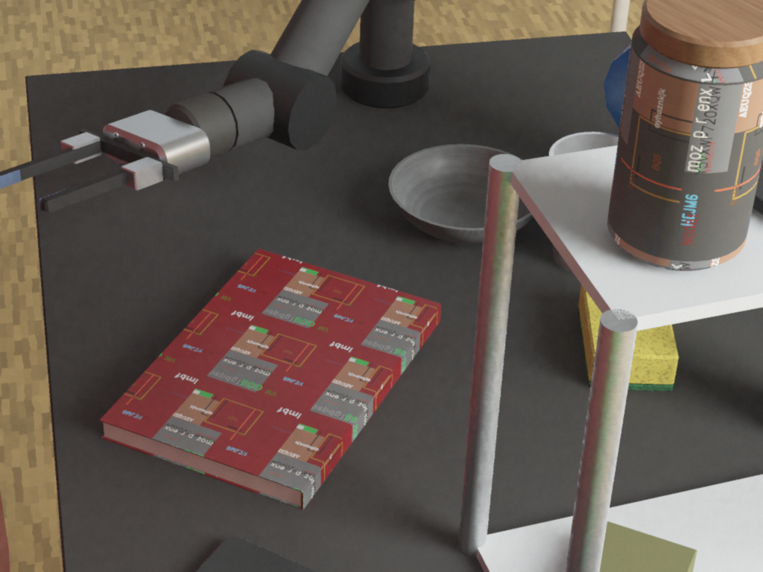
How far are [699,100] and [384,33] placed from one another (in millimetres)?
815

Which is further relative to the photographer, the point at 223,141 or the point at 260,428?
the point at 223,141

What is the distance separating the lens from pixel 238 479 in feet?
3.918

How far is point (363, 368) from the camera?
1.280 m

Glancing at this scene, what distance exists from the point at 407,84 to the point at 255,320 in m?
0.393

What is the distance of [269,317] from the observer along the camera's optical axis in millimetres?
1328

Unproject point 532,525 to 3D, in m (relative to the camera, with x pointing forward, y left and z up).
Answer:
(1.161, -0.106, -0.168)

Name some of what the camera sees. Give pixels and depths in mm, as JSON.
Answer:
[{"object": "bowl", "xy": [448, 191], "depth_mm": 1506}, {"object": "book", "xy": [273, 377], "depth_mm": 1268}]

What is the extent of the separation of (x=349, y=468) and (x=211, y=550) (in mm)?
127

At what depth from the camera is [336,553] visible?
1.146 m

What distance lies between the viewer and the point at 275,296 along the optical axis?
1352 millimetres

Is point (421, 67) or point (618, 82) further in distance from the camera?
point (421, 67)

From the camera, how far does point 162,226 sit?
1459 mm

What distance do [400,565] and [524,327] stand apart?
29.0 centimetres

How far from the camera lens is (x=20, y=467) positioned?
7.147ft

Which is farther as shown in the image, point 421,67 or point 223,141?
point 421,67

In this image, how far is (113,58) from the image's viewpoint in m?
3.069

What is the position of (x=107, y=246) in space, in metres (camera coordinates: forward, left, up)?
(1.431, 0.237, 0.034)
